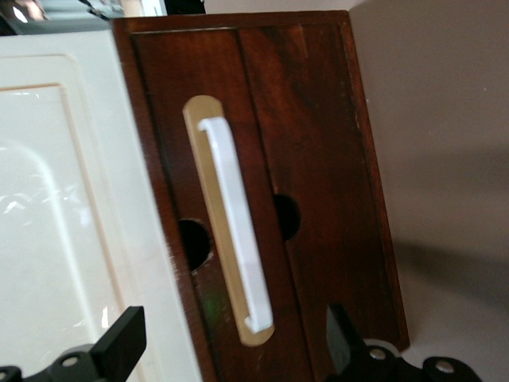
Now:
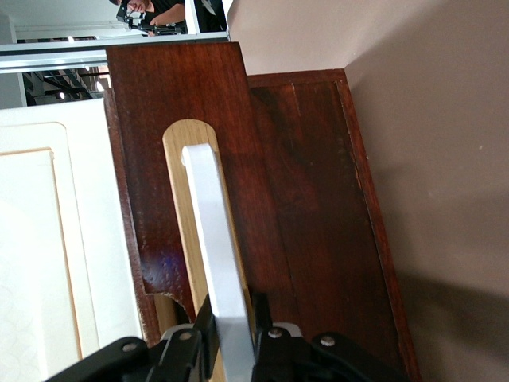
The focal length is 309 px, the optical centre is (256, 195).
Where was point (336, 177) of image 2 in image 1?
[338, 119]
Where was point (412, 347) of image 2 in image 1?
[395, 264]
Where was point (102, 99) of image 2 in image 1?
[109, 32]
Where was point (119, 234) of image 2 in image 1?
[141, 173]
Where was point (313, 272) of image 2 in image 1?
[318, 205]
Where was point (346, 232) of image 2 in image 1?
[346, 170]
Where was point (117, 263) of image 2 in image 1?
[141, 202]
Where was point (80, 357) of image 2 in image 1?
[114, 289]
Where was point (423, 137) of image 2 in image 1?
[427, 81]
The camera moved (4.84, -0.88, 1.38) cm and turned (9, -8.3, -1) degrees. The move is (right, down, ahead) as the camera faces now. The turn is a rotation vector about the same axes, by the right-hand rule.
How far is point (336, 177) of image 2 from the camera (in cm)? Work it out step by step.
Match in image 1: (338, 119)
Lens distortion: small
Corrected for the turn = (338, 119) rotated by (-9, 8.3, 1) degrees = (386, 168)
Disparity in x = 386 - 336 = 50 px
Pixels from centre = 386 - 256 = 130 px
Depth = (focal length · move right - pixels from centre · move ahead) / disparity = (309 · 4.84 - 130 · 1.38) / 50 = (1495.56 - 179.4) / 50 = 1316.16 / 50 = 26.3 cm
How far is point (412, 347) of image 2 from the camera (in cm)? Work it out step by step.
Match in image 1: (395, 264)
Lens distortion: small
Corrected for the turn = (395, 264) rotated by (-9, 8.3, 1) degrees = (461, 329)
Disparity in x = 461 - 412 = 49 px
Pixels from centre = 461 - 256 = 205 px
Depth = (focal length · move right - pixels from centre · move ahead) / disparity = (309 · 4.84 - 205 · 1.38) / 49 = (1495.56 - 282.9) / 49 = 1212.66 / 49 = 24.7 cm
